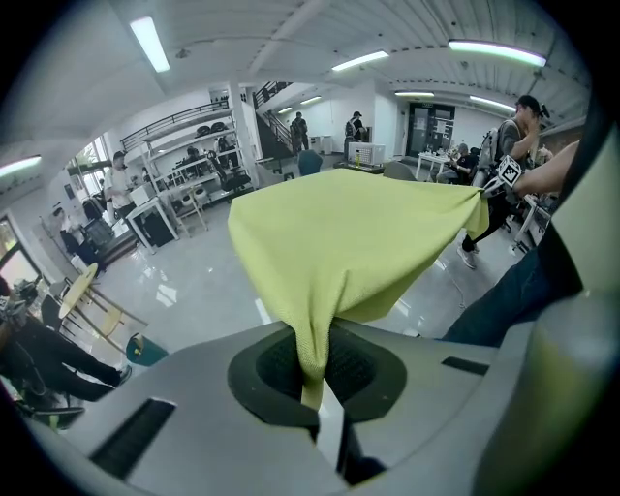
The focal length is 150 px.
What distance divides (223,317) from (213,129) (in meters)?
4.502

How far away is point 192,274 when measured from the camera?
1912 millimetres

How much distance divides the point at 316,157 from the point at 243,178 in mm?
2075

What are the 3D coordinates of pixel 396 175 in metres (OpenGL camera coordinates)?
(1.121, 0.949, -1.752)

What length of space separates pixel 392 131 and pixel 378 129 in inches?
53.31

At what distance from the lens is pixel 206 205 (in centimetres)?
395.8

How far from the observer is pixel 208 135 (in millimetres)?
2802

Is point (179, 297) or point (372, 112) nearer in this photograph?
point (179, 297)

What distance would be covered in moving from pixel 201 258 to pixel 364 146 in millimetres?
3319

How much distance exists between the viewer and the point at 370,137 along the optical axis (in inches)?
217.72

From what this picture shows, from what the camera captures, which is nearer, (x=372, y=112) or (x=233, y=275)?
(x=233, y=275)

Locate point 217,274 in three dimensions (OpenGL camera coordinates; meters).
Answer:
(-1.392, -0.420, -1.901)

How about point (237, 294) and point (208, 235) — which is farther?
point (208, 235)

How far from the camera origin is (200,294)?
163.7 cm

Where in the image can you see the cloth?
(358, 232)

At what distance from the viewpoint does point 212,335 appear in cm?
124.7

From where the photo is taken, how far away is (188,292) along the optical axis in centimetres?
166.5

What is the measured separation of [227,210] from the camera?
347.3cm
